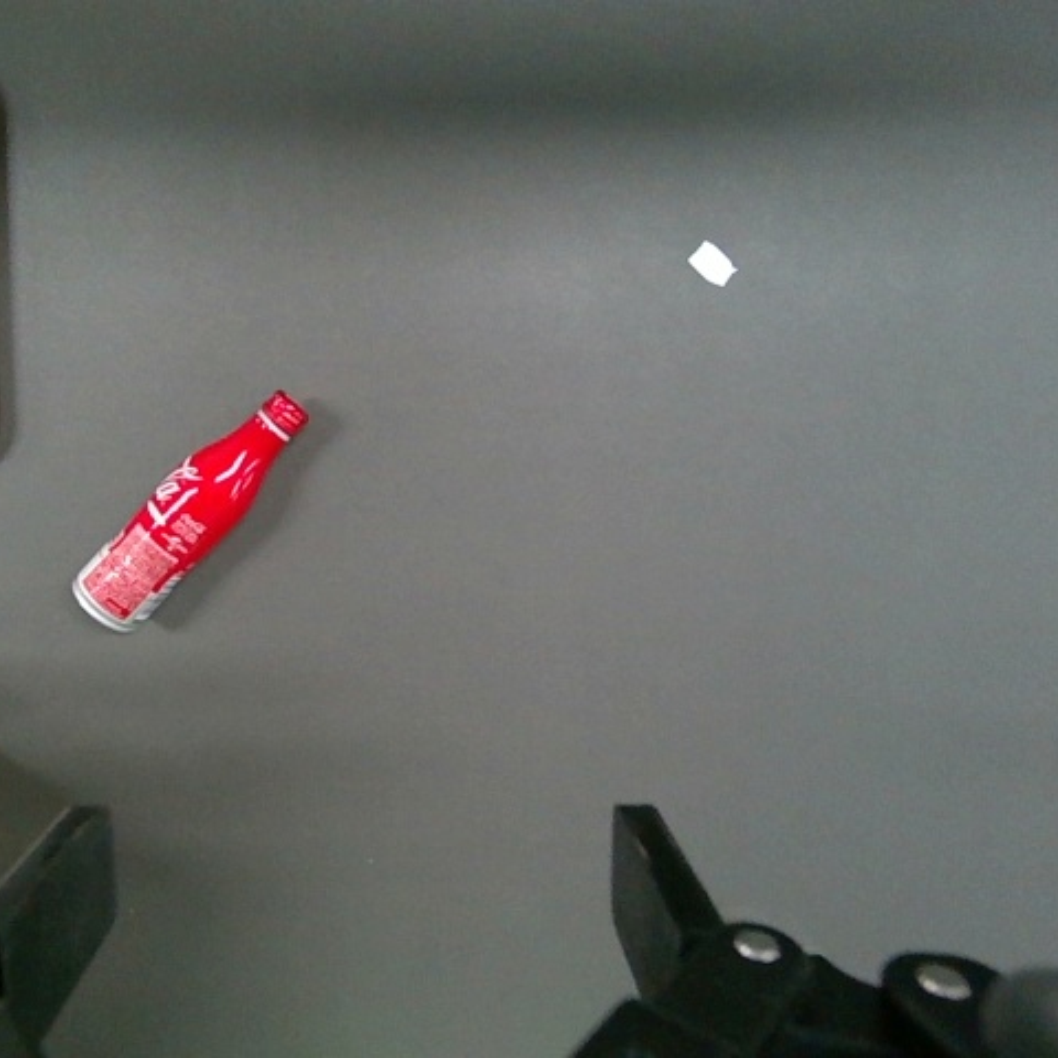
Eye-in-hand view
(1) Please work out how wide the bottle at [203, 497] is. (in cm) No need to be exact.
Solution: 5
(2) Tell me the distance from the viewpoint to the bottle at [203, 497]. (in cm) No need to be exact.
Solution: 52
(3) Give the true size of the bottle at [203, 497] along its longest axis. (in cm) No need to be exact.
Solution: 19
